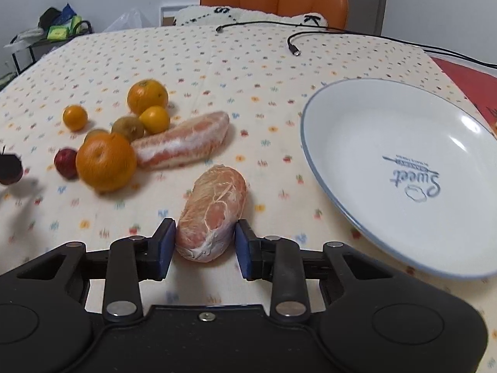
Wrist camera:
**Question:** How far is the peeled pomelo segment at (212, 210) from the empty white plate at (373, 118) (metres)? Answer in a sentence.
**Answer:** The segment joining the peeled pomelo segment at (212, 210) and the empty white plate at (373, 118) has a length of 0.186m.

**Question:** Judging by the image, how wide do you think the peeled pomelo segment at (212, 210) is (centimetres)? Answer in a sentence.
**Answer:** The estimated width of the peeled pomelo segment at (212, 210) is 2.7cm.

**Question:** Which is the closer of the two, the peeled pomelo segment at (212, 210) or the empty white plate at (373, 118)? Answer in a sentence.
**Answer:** Measured from the camera, the closer of the peeled pomelo segment at (212, 210) and the empty white plate at (373, 118) is the peeled pomelo segment.

